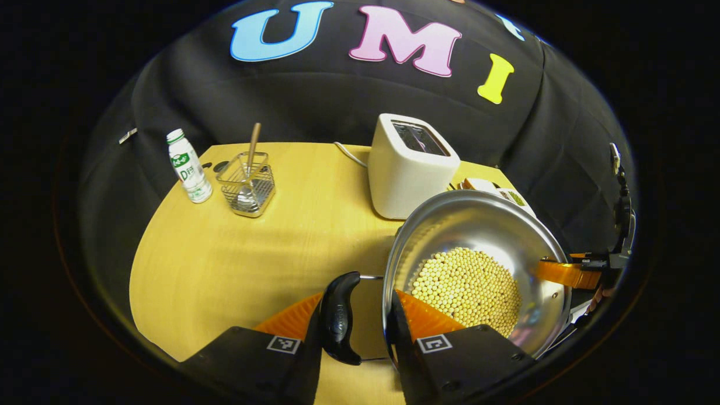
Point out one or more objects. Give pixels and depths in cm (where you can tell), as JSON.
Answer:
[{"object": "steel pot", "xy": [481, 223], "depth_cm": 20.0}, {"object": "wire basket", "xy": [247, 183]}, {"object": "bottle", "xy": [187, 167]}]

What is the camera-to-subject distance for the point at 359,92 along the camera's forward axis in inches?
20.35

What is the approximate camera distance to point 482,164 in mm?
803

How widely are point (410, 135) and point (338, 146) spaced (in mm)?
285

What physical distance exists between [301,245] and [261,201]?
12.7 cm

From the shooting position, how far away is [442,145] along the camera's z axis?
0.985ft

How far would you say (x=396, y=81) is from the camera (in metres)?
0.488

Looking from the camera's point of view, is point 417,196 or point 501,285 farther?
point 417,196

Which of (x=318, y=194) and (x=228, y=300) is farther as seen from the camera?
(x=318, y=194)

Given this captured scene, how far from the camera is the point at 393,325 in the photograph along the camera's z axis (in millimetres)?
85

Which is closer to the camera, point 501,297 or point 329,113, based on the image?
point 501,297

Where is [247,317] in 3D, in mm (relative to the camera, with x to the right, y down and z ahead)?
(-161, 184, 183)

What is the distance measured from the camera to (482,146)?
71.3cm

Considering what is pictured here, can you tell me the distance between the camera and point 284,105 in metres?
0.515

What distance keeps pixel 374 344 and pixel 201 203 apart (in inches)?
18.28

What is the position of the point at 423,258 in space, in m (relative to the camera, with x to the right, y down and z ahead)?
(0.068, 0.067, 0.187)

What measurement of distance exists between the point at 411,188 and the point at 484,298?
8.34 inches

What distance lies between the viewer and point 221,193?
356mm
